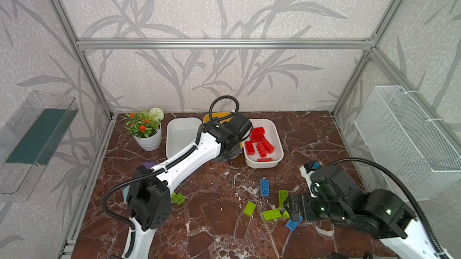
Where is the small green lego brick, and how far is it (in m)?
(249, 210), 0.895 m
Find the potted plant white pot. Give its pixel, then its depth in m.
(145, 126), 0.976 m
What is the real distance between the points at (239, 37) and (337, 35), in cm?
39.5
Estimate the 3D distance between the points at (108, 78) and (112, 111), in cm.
21.6
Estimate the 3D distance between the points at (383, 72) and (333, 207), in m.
0.657
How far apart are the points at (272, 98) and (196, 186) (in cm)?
59.4
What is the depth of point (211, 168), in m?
1.028
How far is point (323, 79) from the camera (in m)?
1.127
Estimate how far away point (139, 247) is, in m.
0.581
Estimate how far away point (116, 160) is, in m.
1.059
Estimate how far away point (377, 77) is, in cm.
97.6
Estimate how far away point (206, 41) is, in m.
0.958
